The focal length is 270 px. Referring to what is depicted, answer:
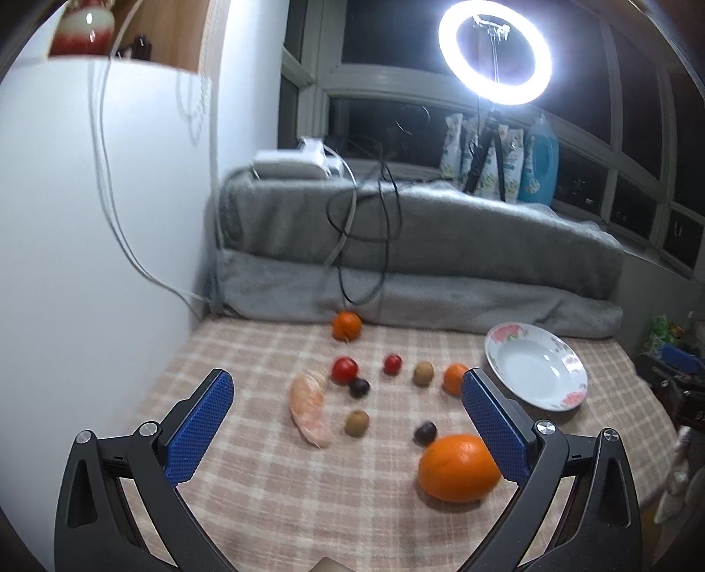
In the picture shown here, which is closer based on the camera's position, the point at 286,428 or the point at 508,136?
the point at 286,428

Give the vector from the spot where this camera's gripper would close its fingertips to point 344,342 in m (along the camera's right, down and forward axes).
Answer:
(-0.004, 0.038, 0.251)

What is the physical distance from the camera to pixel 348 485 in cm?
20.0

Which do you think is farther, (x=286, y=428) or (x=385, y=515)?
(x=286, y=428)

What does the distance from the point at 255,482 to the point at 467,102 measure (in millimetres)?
1293

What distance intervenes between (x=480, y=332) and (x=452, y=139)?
1.939 ft

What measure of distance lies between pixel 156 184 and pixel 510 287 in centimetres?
55.6

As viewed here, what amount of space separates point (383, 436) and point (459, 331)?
236mm

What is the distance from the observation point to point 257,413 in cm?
26.4

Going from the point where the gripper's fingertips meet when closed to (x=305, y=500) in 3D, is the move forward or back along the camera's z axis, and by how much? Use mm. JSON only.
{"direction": "forward", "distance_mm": 52}

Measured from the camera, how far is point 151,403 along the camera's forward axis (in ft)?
0.810

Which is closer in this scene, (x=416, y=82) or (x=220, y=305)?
(x=220, y=305)

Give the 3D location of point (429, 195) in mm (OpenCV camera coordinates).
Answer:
(124, -146, 378)

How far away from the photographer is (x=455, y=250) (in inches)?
16.01

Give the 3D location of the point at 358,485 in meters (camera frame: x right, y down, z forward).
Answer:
(0.010, 0.175, 0.200)

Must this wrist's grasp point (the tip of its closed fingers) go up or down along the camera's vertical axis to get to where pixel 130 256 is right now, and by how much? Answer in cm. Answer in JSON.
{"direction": "up", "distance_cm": 7.6}

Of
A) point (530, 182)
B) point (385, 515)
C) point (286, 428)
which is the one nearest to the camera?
point (385, 515)

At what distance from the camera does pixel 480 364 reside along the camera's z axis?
347mm

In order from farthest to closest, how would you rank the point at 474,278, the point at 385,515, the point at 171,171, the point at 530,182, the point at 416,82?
the point at 416,82
the point at 530,182
the point at 474,278
the point at 171,171
the point at 385,515

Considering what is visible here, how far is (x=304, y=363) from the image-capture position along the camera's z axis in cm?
33.8

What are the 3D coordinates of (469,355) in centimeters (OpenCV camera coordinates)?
(18.1, 9.3, 36.4)

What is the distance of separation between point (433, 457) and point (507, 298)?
32.4 centimetres

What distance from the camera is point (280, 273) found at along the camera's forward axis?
16.64 inches

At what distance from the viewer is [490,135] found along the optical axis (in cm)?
43.8

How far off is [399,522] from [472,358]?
0.257m

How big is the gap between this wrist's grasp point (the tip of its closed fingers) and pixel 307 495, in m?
0.159

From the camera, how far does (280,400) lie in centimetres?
28.4
